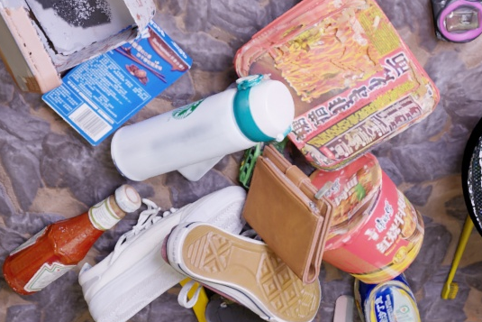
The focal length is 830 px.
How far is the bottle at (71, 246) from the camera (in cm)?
102.8
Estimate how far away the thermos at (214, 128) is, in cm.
89.2
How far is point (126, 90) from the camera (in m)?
0.916
